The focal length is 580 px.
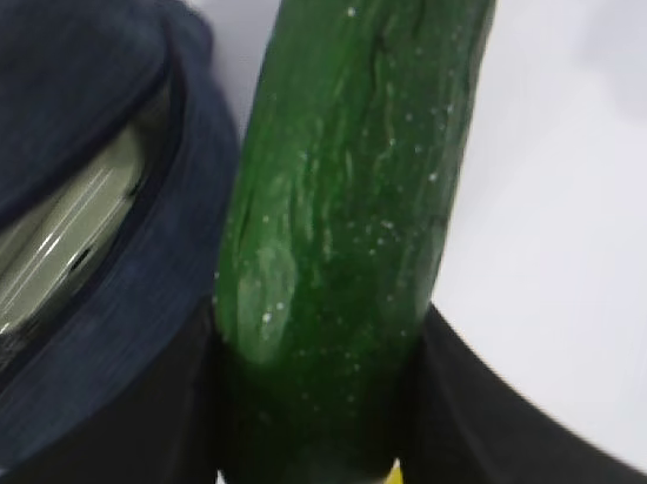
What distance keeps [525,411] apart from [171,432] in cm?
4.6

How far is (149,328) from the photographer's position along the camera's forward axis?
0.256 meters

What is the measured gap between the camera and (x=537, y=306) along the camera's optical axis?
0.847 ft

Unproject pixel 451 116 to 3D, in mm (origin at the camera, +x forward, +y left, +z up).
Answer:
(86, -19, 19)

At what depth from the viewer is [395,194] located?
3.32 inches

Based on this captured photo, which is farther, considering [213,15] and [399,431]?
[213,15]

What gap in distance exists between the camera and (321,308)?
0.284ft

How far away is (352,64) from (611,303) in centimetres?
20.8

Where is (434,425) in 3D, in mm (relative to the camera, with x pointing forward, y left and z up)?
(88, -16, -27)

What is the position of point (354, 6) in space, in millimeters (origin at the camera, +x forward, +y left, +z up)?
(79, -4, 33)

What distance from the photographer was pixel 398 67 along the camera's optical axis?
0.081m

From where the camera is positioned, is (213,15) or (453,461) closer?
(453,461)

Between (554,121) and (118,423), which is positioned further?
(554,121)

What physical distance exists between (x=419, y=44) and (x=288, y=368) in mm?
52

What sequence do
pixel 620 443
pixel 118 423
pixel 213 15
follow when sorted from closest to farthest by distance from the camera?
1. pixel 118 423
2. pixel 620 443
3. pixel 213 15

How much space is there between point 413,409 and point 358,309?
0.084 ft

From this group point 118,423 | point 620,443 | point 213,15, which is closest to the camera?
point 118,423

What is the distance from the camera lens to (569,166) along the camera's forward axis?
10.11 inches

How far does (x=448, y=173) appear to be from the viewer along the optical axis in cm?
8.9

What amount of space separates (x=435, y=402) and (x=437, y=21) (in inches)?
2.16

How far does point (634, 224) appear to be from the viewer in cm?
24.4

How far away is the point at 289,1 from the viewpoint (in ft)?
0.281
